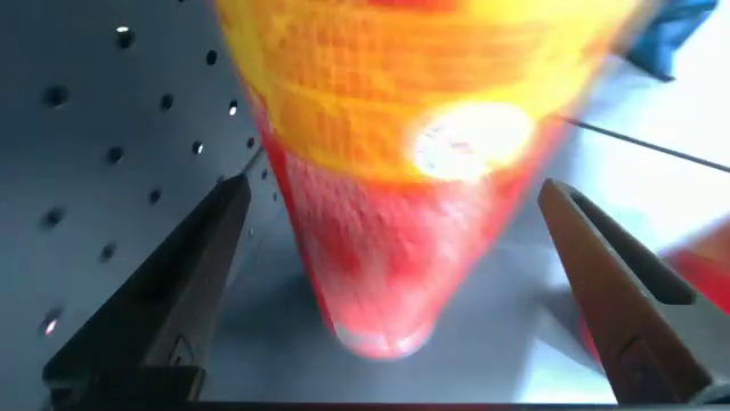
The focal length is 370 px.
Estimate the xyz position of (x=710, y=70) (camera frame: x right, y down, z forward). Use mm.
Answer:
(286, -115, 306)

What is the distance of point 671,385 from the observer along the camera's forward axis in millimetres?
68

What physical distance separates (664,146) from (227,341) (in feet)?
1.028

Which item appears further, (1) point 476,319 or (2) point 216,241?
(1) point 476,319

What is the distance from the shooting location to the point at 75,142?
10.8cm

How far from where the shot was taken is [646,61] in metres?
0.304

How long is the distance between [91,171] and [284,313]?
0.374 ft

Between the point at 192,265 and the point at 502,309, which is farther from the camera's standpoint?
the point at 502,309

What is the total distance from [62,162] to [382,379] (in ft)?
0.514

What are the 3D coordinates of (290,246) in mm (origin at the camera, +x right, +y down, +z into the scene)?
(-42, 21, 218)

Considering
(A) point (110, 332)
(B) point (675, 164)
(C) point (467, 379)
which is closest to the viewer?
(A) point (110, 332)

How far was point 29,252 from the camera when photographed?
10.6 cm

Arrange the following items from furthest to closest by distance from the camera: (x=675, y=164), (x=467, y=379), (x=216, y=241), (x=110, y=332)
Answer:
(x=675, y=164) > (x=467, y=379) > (x=216, y=241) > (x=110, y=332)

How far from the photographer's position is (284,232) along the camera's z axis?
22.3 centimetres

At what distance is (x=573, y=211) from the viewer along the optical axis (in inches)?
4.02

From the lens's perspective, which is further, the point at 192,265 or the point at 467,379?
the point at 467,379

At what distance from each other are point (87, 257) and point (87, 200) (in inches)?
0.83

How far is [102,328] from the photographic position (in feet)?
0.229

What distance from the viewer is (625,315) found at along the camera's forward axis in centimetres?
8.0

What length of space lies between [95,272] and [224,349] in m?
0.080

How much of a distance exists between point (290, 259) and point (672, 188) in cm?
25.1

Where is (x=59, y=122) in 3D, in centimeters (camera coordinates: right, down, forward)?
(-8.3, -2.4, 10.2)

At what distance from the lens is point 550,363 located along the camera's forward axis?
0.189m
